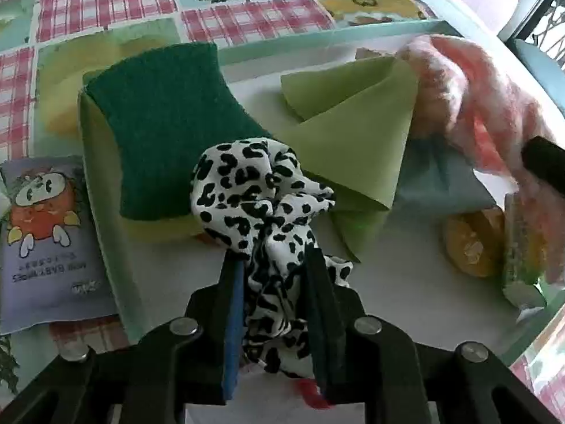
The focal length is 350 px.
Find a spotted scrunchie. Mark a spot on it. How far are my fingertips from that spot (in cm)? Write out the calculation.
Where the fingertips would meet: pixel (268, 261), depth ≈ 13.1 cm
Spotted scrunchie: pixel (254, 188), depth ≈ 12.3 cm
Ahead = object depth - fingertip depth = 12.3 - 13.1 = -0.8 cm
Right of the fingertips ≈ -0.5 cm
Down from the fingertips ≈ -2.8 cm
Straight-line distance = √(ahead² + right² + down²) = √((-0.8)² + (-0.5)² + (-2.8)²) = 3.0 cm
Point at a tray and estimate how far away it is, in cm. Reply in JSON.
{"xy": [329, 39], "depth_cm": 22.7}
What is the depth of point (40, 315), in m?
0.125
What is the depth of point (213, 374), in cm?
6.7
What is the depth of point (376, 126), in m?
0.151
